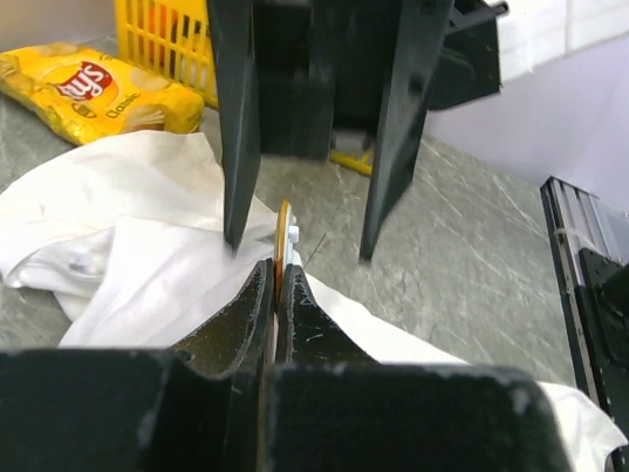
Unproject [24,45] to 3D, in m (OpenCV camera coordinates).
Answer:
(-0.345, -0.227, 0.522)

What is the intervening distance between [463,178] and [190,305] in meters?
0.49

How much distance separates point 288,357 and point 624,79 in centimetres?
82.4

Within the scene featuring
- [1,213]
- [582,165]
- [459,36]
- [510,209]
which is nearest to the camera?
[459,36]

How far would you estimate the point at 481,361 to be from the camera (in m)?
0.46

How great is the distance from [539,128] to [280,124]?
0.67 metres

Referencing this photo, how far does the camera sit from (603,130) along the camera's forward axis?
2.455 feet

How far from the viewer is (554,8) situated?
0.28 metres

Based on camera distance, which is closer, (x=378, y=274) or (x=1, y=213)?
(x=1, y=213)

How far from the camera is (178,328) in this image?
359 mm

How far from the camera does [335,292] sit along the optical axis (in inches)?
17.08

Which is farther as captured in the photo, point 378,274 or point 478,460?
point 378,274

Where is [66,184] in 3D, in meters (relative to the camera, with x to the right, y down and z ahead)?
(-0.228, -0.047, 0.410)

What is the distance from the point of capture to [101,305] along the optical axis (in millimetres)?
352

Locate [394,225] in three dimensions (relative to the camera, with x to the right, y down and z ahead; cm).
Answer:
(9.6, -1.3, 56.0)

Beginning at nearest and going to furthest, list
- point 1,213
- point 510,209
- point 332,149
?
point 332,149, point 1,213, point 510,209

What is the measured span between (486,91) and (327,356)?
0.28 metres

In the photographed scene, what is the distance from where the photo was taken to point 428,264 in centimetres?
53.1

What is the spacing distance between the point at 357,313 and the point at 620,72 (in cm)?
59.1

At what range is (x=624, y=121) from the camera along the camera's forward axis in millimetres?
733

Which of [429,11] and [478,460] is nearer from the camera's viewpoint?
[478,460]

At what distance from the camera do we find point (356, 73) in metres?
0.22

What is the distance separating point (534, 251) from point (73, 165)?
1.878ft
